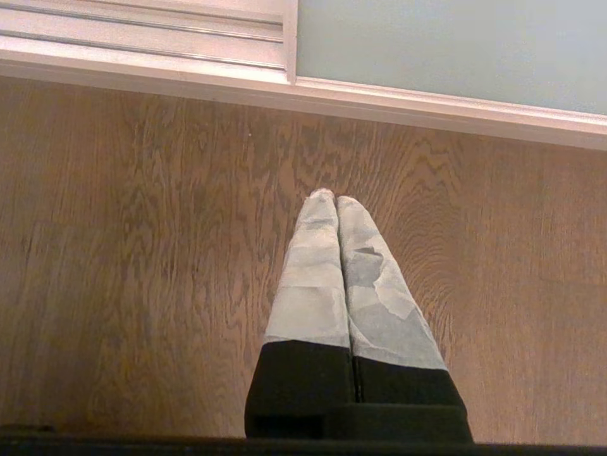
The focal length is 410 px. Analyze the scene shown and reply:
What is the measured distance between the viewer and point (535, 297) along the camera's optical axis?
2.047 feet

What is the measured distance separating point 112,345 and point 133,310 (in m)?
0.057

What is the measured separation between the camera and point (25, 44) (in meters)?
0.554

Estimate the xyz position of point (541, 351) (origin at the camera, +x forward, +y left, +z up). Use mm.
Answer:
(616, -358, -186)

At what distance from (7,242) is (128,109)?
265 mm

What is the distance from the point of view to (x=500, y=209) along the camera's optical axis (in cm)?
63.3

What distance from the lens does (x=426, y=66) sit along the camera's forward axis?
495mm

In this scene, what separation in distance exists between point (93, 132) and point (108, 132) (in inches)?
0.87

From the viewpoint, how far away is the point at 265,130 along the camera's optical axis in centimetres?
62.5

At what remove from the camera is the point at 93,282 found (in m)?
0.586

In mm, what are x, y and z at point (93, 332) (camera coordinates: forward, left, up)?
(577, 304, -150)

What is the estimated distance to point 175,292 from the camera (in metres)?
0.590

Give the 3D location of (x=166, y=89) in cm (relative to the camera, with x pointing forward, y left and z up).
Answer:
(61.0, 20.8, 20.9)

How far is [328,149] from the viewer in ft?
2.055

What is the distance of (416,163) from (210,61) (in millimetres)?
338

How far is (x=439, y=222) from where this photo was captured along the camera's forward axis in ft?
2.047

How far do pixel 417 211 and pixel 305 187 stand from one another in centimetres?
17.4

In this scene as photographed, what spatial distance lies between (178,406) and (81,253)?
0.263m
